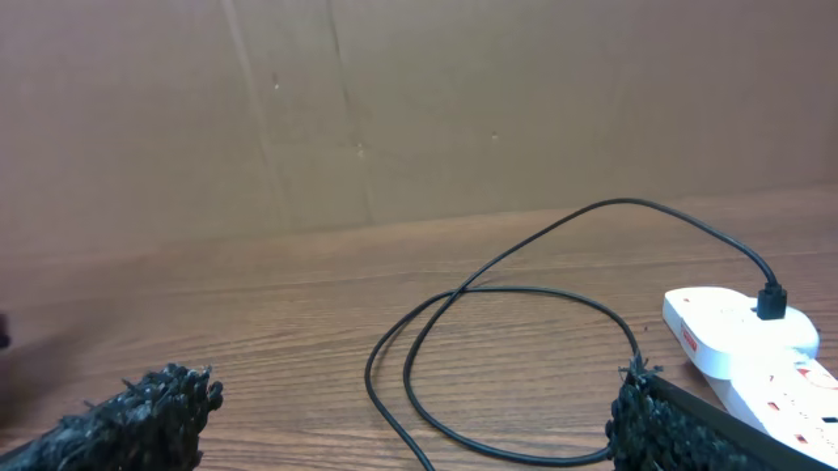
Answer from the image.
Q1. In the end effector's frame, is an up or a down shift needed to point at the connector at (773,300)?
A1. It's down.

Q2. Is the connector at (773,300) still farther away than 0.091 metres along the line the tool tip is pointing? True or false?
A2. True.

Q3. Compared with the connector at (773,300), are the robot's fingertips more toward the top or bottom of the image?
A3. The robot's fingertips are closer to the bottom edge than the connector at (773,300).

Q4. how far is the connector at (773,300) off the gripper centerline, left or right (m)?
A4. I'd say 0.224 metres to the right.

